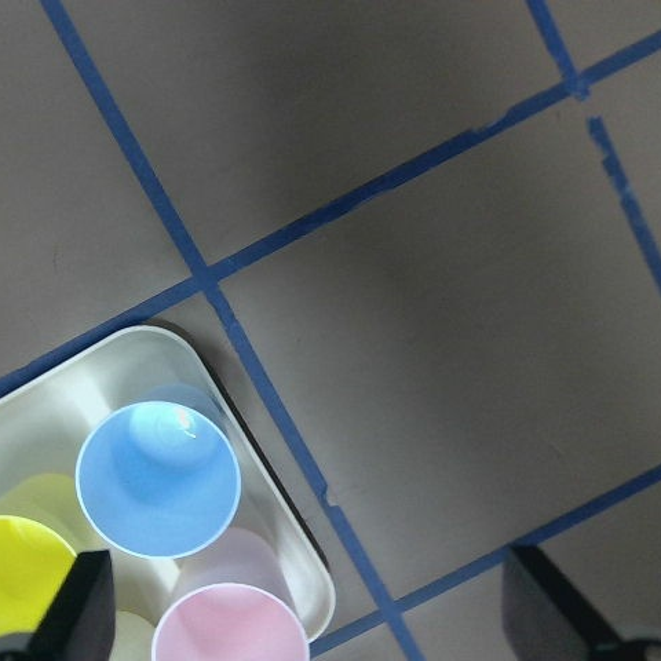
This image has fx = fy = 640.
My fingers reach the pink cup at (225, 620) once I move 3.0 centimeters left, 12.4 centimeters down and 18.2 centimeters forward.
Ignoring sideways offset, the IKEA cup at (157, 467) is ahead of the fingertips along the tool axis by 21.1 centimeters.
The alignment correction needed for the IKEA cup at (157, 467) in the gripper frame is 7.1 centimeters left and 4.6 centimeters down.
